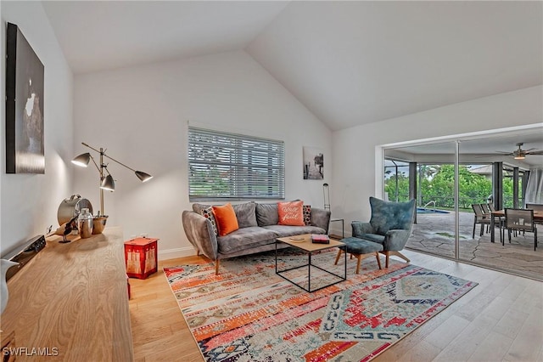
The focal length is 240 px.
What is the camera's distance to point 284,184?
489 centimetres

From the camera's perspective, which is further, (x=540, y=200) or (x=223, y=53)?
(x=223, y=53)

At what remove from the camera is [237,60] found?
4.34 metres

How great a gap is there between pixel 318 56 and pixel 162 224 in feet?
11.7

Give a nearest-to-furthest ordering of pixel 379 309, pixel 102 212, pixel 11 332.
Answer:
pixel 11 332
pixel 379 309
pixel 102 212

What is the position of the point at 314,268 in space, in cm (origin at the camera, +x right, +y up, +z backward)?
(58, -119, -329)

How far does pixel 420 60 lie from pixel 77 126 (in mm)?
4529

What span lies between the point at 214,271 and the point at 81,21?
2890 millimetres

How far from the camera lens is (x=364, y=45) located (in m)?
3.37

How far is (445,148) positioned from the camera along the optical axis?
3953 millimetres

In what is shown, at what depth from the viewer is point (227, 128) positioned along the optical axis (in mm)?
4195

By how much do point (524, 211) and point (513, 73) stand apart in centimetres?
184

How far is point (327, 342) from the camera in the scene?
180 cm

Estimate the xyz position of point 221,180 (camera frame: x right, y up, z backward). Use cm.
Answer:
(-87, 1, -414)

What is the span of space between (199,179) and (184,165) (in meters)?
0.34

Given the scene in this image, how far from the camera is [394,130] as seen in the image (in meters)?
4.41

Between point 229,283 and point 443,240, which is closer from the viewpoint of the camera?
point 229,283

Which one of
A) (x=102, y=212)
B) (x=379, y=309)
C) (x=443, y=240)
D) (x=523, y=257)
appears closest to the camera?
(x=379, y=309)

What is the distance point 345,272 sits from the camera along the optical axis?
285cm

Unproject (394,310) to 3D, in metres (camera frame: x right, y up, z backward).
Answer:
(1.14, -1.20, -2.23)

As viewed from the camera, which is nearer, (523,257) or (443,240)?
(523,257)

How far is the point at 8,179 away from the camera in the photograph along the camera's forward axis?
1261 mm

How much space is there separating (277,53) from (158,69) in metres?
1.95
